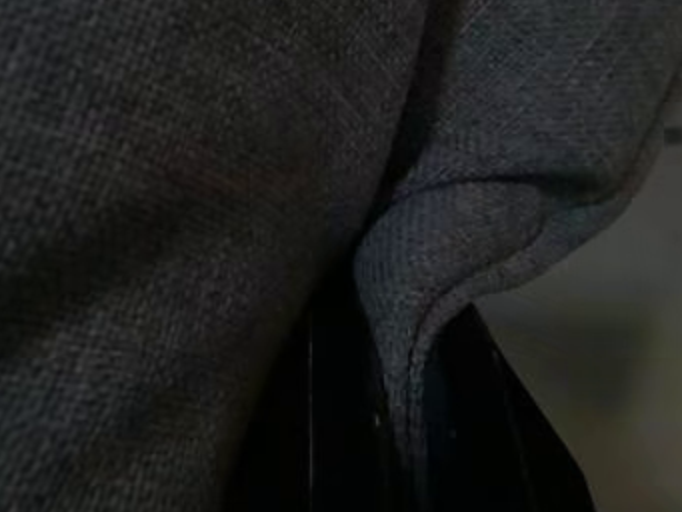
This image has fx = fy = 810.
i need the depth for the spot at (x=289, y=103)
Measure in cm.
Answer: approx. 6.7 centimeters
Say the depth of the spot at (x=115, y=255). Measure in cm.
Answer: approx. 6.0 centimeters
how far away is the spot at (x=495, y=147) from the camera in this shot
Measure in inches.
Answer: approx. 3.4 inches
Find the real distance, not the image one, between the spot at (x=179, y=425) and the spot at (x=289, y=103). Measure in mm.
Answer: approx. 28 millimeters
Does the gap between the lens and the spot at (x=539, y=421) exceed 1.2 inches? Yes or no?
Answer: yes
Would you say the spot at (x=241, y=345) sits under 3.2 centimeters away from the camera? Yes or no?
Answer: no
